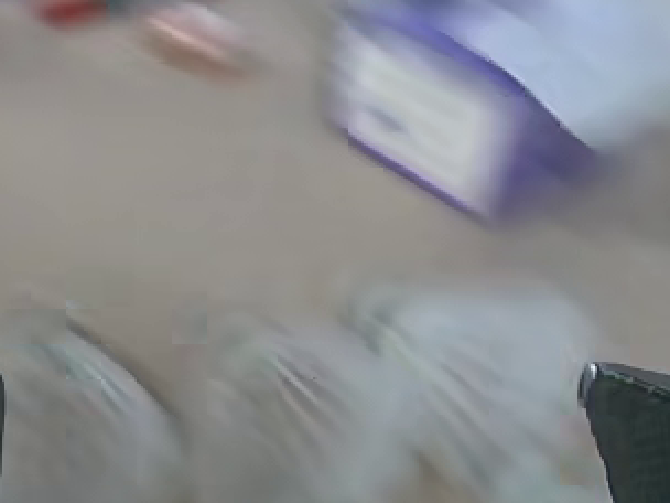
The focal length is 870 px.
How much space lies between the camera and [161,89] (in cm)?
41.3

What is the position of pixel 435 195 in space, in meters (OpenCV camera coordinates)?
(0.041, -0.023, 0.380)

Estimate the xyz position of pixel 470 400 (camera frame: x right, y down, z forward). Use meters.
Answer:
(0.038, 0.043, 0.251)

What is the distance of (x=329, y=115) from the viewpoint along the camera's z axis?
16.64 inches

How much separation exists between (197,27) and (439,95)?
16.8cm

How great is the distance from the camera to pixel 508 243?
35.3 cm

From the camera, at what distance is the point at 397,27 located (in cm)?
37.6

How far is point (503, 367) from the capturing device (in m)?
0.26

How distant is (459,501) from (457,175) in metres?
0.18

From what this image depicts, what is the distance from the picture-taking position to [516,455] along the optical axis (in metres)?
0.24

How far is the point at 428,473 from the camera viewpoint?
234 millimetres

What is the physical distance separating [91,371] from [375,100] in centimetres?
20.1

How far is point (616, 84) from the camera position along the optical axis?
0.40m

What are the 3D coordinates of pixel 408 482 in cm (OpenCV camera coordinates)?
(1.9, 6.1, 23.1)

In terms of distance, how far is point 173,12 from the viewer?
1.605 feet
